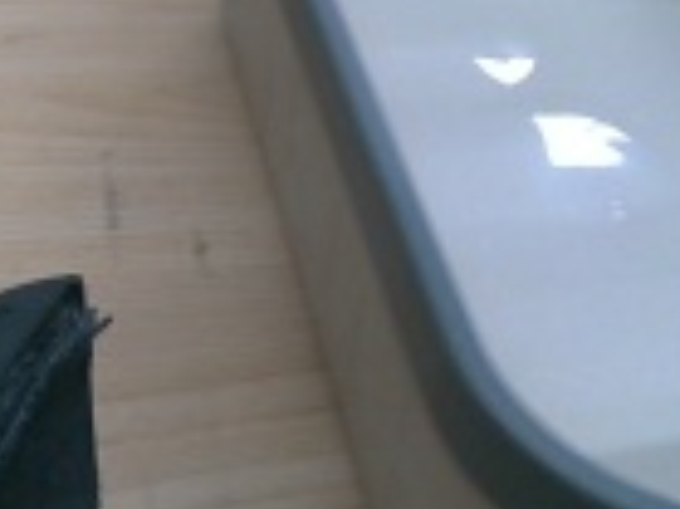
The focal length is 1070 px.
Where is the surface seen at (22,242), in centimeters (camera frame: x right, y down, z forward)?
(-7.9, -0.3, 26.0)

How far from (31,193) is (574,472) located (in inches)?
7.26

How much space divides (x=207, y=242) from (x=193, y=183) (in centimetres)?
2.2

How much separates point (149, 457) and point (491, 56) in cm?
17.5

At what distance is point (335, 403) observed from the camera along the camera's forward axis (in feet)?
0.787

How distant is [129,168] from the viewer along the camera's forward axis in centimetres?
28.3

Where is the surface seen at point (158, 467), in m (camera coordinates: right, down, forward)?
(-0.039, 0.045, 0.222)

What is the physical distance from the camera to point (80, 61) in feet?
1.024

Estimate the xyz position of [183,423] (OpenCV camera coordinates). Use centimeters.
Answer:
(-3.5, 3.7, 23.1)

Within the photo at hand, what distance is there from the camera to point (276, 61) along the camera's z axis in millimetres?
238

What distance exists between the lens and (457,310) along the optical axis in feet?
0.469

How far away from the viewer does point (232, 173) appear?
288 mm

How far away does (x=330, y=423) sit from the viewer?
23.6 centimetres

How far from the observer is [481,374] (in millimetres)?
137

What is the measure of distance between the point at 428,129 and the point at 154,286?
0.096m

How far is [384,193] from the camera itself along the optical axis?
15.8 cm

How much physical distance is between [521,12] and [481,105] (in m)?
0.052
